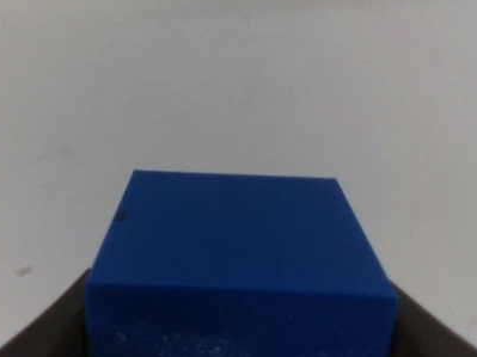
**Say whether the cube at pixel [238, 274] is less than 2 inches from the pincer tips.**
yes

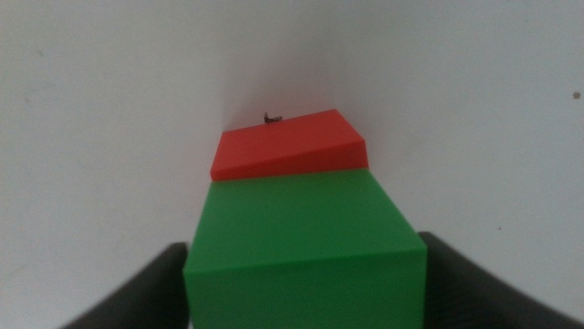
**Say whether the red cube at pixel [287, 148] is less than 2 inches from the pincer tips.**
yes

